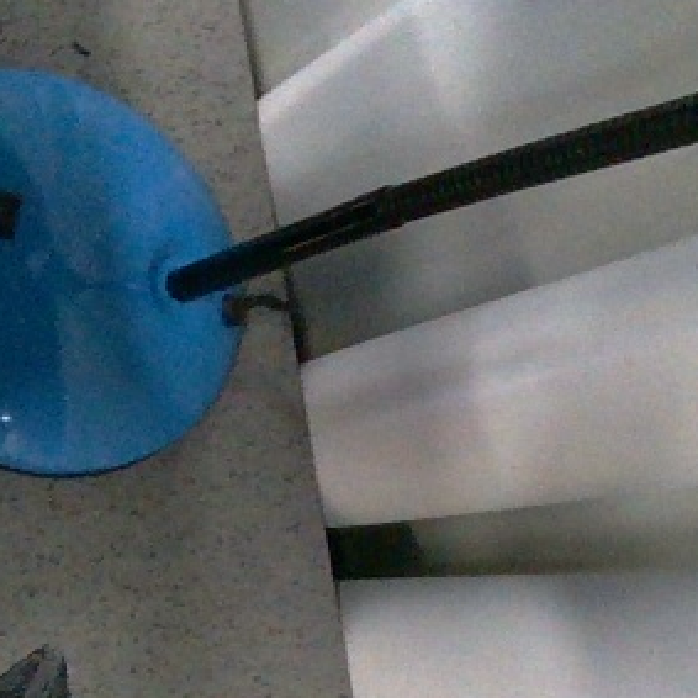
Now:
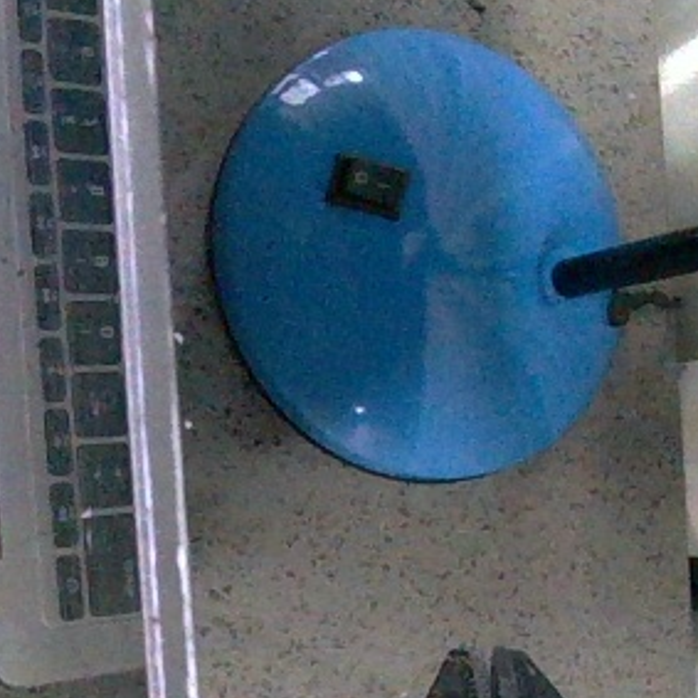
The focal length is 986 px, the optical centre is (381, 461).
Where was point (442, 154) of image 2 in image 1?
[56, 180]
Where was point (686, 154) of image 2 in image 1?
[289, 178]
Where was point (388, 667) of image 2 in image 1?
[52, 648]
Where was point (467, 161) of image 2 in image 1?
[80, 186]
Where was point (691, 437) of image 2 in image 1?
[315, 421]
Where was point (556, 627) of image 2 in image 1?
[209, 597]
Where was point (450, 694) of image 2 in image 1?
on the gripper
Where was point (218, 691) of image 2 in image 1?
out of view
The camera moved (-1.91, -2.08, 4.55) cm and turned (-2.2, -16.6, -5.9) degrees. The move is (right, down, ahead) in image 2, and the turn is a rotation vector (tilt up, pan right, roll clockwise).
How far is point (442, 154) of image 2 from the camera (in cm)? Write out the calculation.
Match in image 1: (56, 180)
Lens distortion: small
Without the rotation = (56, 180) rotated by (2.2, 16.6, 5.9) degrees = (381, 136)
Shift in x = 381 - 442 = -61 px
Pixels from centre = 381 - 381 = 0 px
Depth = (focal length * move right - pixels from centre * move ahead) / shift = (986 * (-1.91) - 0 * 4.55) / (-61) = (-1883.26 - 0) / (-61) = -1883.26 / (-61) = 30.9 cm
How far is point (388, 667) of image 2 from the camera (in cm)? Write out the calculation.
Match in image 1: (52, 648)
Lens distortion: small
Without the rotation = (52, 648) rotated by (2.2, 16.6, 5.9) degrees = (335, 582)
Shift in y = 582 - 667 = -85 px
Pixels from centre = 582 - 461 = 121 px
Depth = (focal length * move down - pixels from centre * move ahead) / shift = (986 * (-2.08) - 121 * 4.55) / (-85) = (-2050.88 - 550.55) / (-85) = -2601.43 / (-85) = 30.6 cm
